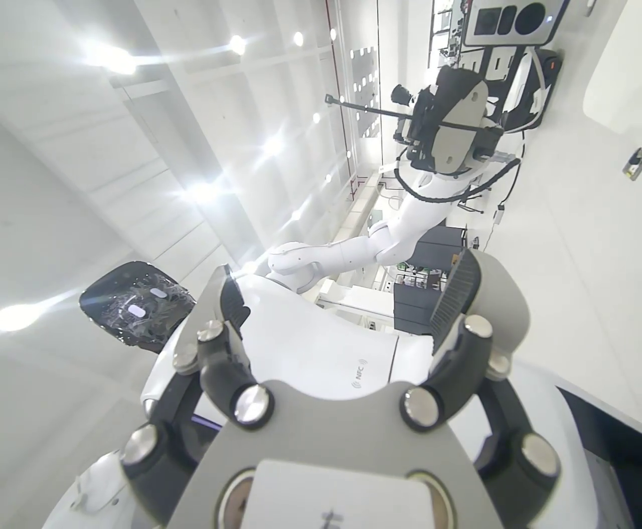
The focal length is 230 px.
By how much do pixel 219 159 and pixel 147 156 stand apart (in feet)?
3.39

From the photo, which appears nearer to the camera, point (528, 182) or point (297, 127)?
point (528, 182)

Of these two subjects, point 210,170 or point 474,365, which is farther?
point 210,170

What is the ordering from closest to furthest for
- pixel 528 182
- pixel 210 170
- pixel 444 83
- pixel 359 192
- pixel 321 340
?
1. pixel 444 83
2. pixel 321 340
3. pixel 528 182
4. pixel 210 170
5. pixel 359 192

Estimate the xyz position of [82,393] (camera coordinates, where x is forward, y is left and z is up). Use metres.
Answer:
(3.223, 3.748, -2.130)

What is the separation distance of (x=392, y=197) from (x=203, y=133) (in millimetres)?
4978

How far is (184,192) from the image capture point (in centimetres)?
400.6

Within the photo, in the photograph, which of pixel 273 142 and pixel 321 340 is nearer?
pixel 321 340

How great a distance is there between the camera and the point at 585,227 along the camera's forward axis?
142.6cm

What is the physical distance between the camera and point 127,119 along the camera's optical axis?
3.24 meters

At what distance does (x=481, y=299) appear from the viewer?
80mm

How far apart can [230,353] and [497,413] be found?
8.6cm

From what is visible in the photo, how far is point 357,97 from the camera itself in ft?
21.69

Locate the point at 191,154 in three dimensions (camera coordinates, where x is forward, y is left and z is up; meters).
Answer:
(3.970, 2.650, 1.665)

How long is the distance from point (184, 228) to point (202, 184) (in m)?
0.89

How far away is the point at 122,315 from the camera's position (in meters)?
0.48

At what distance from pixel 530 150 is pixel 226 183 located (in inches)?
186.83

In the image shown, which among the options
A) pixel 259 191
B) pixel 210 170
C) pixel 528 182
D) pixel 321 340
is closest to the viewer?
pixel 321 340

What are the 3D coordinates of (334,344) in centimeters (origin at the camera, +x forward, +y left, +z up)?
(35.3, 0.8, -15.5)

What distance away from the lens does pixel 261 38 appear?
4.40 metres

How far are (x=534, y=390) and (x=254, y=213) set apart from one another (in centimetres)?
519.2

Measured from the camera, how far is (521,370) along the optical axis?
0.978 feet

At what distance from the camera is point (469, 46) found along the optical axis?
0.641 ft
